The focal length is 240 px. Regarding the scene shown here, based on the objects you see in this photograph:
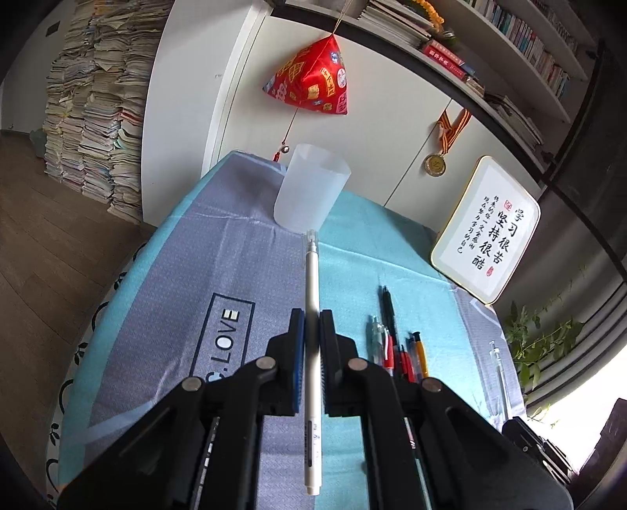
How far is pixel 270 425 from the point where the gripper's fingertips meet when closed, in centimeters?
9.4

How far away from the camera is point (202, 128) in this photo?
0.51 metres

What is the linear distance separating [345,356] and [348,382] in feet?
0.04

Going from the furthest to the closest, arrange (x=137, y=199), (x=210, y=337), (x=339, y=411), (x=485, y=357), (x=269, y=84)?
(x=137, y=199)
(x=269, y=84)
(x=485, y=357)
(x=210, y=337)
(x=339, y=411)

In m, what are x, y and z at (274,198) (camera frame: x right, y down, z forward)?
(-0.058, -0.083, 0.337)

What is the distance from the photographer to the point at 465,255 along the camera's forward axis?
0.38m

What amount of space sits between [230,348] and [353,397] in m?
0.13

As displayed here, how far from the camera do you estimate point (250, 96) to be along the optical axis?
1.662 ft

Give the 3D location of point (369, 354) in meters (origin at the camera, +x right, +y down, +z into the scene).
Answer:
(0.054, 0.097, 0.220)

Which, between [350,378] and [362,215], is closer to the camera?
[350,378]

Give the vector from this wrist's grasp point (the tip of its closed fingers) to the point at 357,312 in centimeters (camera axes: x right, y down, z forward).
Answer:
(4.7, 2.6, 12.3)

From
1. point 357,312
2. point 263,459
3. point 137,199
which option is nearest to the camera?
point 263,459

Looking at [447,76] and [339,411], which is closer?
[339,411]

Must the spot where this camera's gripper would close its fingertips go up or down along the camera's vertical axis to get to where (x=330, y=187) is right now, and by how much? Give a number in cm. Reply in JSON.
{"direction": "up", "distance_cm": 11.1}

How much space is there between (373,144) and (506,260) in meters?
0.43

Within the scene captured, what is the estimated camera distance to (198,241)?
23.0 cm

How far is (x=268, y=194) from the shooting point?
0.34 meters

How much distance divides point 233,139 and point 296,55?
301 mm

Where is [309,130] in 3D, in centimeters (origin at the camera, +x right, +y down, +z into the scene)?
(-1.3, -32.7, 56.6)

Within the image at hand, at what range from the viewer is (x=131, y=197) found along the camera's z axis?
0.73 meters

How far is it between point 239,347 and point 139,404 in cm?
9.5

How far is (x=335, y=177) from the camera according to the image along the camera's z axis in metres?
0.25

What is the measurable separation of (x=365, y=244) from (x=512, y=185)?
32.8cm

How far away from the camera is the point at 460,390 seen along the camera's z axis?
0.22m

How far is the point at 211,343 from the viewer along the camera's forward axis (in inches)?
6.60

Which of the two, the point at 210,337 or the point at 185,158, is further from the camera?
the point at 185,158

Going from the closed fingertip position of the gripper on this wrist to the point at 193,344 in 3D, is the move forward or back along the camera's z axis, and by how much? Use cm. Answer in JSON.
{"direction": "forward", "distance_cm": 2.8}
